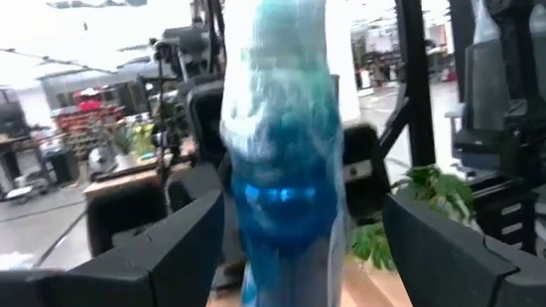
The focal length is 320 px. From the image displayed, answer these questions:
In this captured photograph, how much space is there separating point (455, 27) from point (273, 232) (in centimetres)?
300.2

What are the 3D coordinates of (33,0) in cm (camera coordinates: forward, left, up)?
(416.8, 307.7, 196.5)

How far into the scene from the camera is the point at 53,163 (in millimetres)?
4722

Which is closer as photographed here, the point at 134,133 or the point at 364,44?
the point at 134,133

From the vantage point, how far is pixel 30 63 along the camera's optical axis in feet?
14.541

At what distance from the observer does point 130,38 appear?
4.501m

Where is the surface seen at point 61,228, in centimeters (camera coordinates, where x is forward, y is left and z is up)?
(346.4, 226.5, -79.7)

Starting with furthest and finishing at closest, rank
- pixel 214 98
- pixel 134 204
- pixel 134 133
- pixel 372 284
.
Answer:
pixel 134 133
pixel 372 284
pixel 214 98
pixel 134 204

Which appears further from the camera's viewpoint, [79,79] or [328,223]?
[79,79]

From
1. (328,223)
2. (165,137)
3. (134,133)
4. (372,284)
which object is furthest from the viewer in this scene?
(134,133)

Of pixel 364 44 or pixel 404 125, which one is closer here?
pixel 404 125

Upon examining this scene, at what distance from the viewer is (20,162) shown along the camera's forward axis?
4.688 meters

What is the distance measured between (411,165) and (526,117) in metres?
0.262

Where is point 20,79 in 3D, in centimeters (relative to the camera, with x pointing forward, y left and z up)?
(445.9, 346.8, 100.9)

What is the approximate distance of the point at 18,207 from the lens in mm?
4556

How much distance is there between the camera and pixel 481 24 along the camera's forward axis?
2.154 m

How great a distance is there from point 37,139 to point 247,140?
567.5cm

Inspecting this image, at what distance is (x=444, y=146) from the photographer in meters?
2.381

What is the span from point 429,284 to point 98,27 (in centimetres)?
528.3

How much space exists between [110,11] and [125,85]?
100.0 centimetres

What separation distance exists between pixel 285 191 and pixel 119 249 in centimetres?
4.5

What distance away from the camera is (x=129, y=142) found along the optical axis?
1.807 m

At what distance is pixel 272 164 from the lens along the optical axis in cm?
9.2
